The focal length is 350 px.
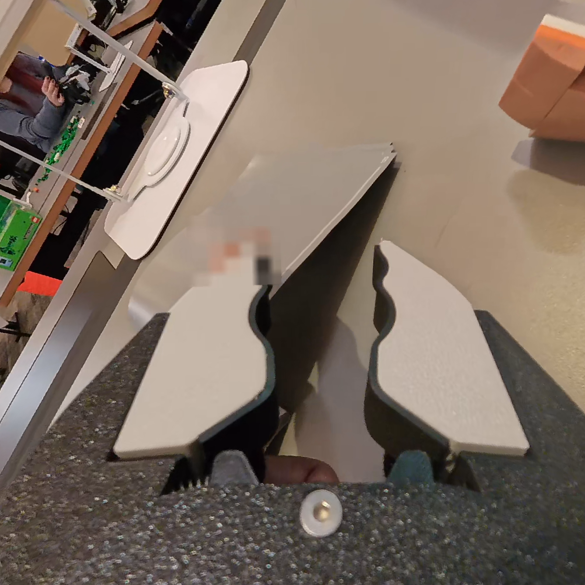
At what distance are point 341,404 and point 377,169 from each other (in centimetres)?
11.4

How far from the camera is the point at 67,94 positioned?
70.60 inches

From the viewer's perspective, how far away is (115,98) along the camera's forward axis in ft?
4.411

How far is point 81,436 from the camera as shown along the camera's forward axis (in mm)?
69

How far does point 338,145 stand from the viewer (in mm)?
217

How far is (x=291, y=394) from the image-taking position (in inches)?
7.13

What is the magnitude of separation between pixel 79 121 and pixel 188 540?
1949mm

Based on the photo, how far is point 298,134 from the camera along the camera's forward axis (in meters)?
0.250

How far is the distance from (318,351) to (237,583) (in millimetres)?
133

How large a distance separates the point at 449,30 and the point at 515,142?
96mm

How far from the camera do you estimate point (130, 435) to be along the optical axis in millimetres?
69

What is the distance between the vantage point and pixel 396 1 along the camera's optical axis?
22.4 centimetres

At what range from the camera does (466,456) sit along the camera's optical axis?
2.37 inches

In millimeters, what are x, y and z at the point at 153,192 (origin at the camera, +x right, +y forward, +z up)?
(-143, 382, 107)

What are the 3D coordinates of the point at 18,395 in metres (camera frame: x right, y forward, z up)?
(-0.317, 0.455, -0.119)

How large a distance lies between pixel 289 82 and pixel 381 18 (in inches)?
3.32

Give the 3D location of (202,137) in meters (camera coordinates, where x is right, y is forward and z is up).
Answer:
(-0.087, 0.349, 0.154)
